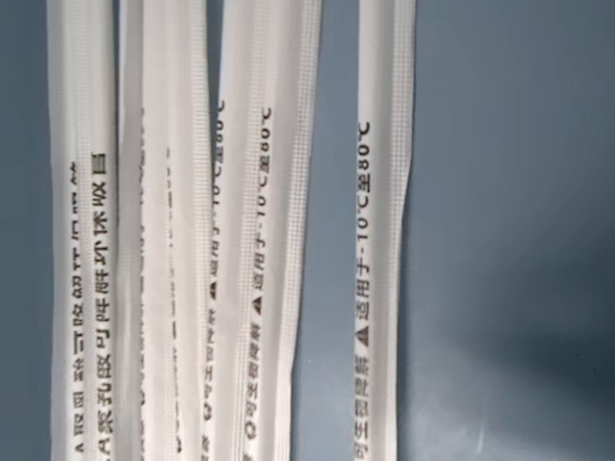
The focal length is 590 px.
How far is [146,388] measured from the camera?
0.178m

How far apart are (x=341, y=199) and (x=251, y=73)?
0.121 feet

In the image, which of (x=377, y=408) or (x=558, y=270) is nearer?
(x=558, y=270)

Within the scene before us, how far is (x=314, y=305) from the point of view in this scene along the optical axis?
0.148 meters

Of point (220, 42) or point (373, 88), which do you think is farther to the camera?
point (220, 42)

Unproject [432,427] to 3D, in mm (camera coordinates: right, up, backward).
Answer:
(30, -41, -137)

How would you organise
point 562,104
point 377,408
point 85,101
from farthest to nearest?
point 85,101 > point 377,408 > point 562,104

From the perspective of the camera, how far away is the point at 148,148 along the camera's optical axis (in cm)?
16.6

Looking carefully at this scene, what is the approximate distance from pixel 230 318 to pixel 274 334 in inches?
0.51

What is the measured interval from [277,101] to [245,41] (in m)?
0.017

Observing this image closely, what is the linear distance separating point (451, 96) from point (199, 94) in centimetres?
6.6

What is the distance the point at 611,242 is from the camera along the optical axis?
0.365ft

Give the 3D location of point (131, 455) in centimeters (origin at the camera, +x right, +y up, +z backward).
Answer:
(-4.7, -5.8, -18.2)

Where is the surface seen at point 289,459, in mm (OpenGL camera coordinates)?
(-3, -53, -157)

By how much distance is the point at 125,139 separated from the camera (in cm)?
17.0

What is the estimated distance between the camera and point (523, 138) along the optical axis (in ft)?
0.383

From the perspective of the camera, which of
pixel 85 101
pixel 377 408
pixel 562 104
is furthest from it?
pixel 85 101

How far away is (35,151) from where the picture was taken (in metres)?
0.177

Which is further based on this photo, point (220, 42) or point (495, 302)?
point (220, 42)

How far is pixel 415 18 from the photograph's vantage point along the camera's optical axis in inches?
4.91

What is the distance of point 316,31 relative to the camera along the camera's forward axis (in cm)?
13.6

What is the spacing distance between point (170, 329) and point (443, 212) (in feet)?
0.279

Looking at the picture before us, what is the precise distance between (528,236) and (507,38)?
0.128 feet
